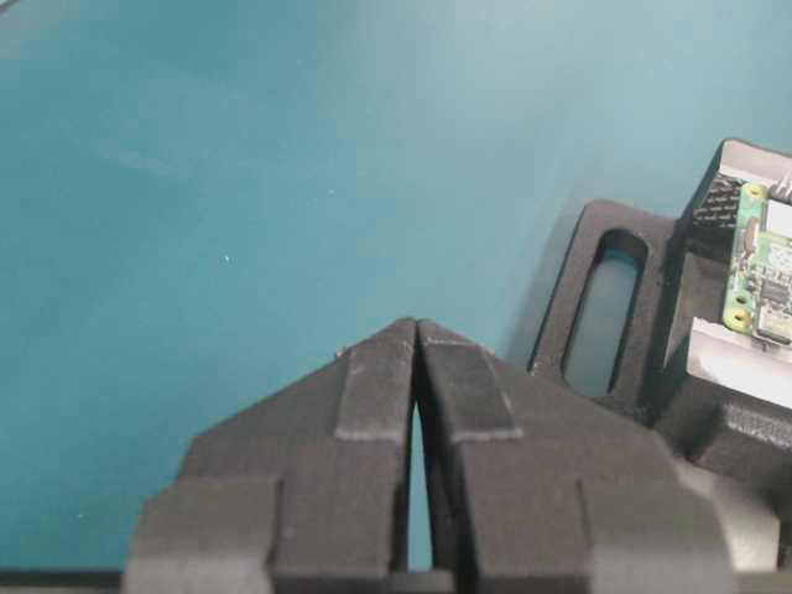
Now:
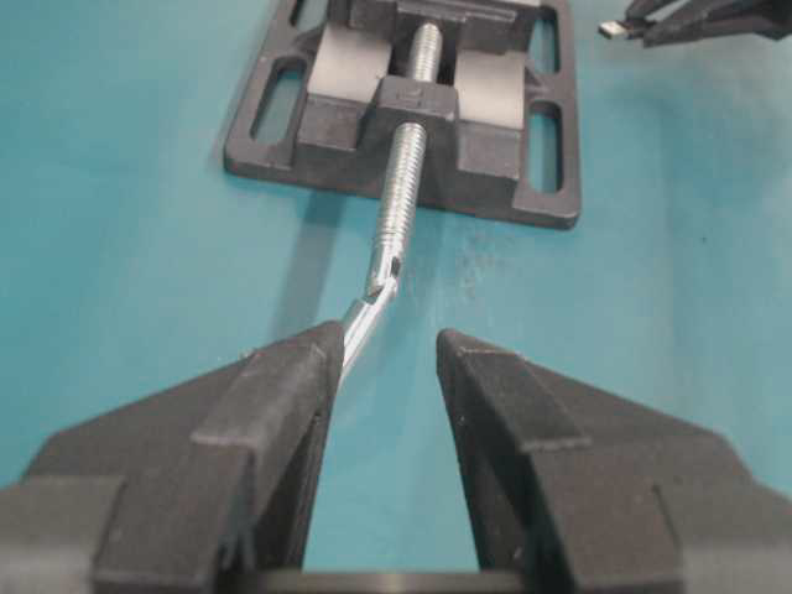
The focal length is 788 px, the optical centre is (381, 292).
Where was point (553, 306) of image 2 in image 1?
out of view
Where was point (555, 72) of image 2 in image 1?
out of view
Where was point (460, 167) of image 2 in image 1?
out of view
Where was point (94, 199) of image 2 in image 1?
out of view
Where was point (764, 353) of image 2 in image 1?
out of view
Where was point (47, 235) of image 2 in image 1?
out of view
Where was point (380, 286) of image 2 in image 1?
out of view
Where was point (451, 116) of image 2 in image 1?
out of view
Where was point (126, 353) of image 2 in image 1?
out of view
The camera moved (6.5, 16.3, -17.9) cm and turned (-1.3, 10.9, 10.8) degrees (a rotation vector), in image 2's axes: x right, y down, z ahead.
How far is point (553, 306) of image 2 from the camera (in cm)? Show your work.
Same point in image 1: out of view, so can't triangulate
Depth ≈ 33.9 cm
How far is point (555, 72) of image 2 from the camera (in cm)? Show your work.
Same point in image 1: out of view, so can't triangulate
Depth ≈ 43.6 cm
